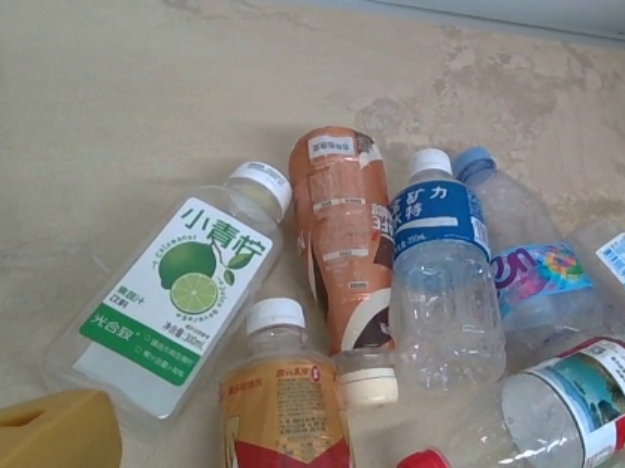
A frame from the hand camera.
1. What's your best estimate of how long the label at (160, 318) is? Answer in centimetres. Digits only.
9.0
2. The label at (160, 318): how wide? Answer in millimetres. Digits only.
54
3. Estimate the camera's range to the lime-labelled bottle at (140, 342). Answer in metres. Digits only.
0.260
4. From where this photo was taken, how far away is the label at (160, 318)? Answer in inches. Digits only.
10.7
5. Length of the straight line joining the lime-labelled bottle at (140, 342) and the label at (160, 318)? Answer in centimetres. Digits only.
1.4
